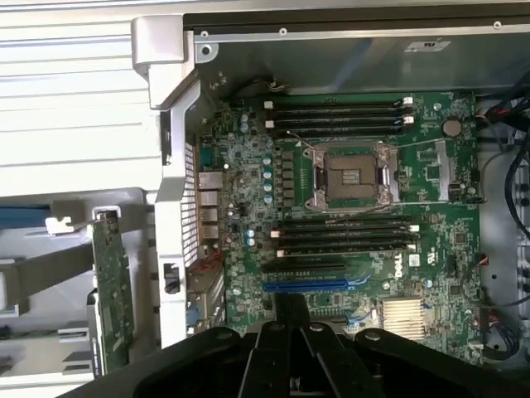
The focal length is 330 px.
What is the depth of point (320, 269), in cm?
35.2
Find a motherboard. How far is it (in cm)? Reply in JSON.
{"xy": [339, 199], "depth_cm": 35.2}
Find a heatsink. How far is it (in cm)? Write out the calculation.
Pixel: (403, 313)
Edges: (383, 318), (424, 318)
Apparent span = 424 - 383 = 41 px
Physical span: about 4.6 cm
Distance = focal length * physical span / apparent span = 330 * 4.6 / 41 = 37.0 cm
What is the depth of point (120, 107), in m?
0.38
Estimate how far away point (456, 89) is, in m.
0.35
